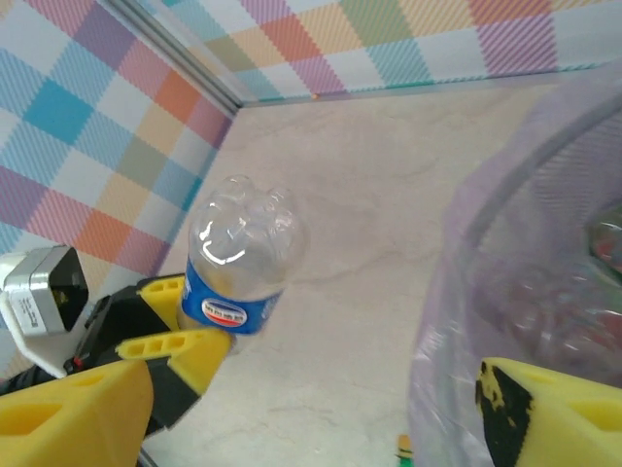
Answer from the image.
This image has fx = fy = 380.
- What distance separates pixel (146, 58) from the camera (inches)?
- Around 31.1 inches
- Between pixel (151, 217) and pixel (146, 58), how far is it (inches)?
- Around 13.1 inches
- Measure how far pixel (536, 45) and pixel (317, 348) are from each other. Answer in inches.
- Around 19.4 inches
